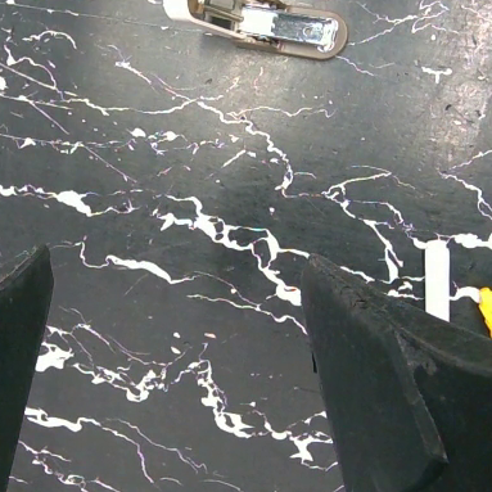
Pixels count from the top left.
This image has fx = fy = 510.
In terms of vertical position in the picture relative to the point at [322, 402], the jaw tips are further up.
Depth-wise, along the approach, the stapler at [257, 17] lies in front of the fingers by 18.4cm.
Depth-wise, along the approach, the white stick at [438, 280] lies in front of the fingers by 7.9cm.
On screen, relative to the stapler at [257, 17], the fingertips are lower.
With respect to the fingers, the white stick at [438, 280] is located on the right.
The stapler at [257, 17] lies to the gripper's right.
